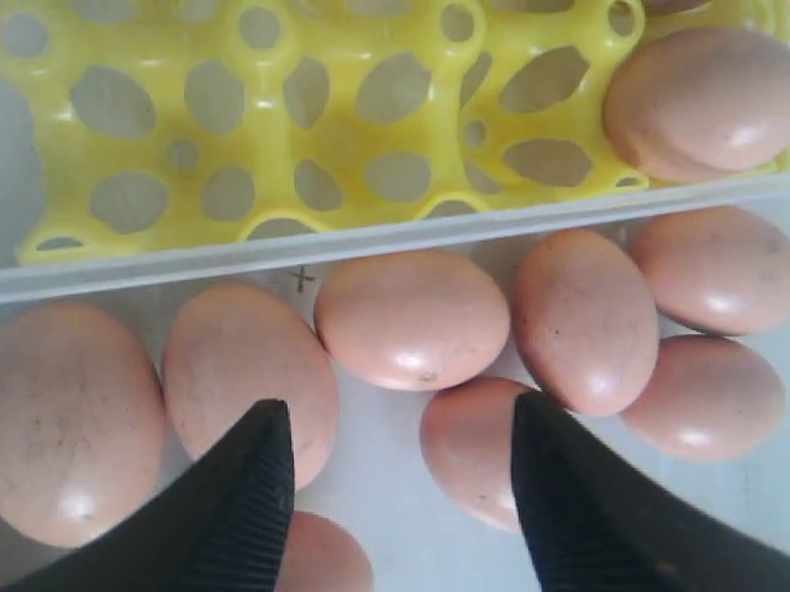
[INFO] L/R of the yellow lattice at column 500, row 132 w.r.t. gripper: Right.
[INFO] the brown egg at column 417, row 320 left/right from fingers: 0.6 centimeters to the right.
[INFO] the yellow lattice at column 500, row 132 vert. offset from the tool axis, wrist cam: 4.7 centimeters up.
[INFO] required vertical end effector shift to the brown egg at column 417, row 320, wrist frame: 0.3 centimeters up.
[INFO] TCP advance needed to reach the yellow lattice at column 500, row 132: 9.8 centimeters.
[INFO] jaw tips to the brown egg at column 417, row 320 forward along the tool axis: 5.0 centimeters.
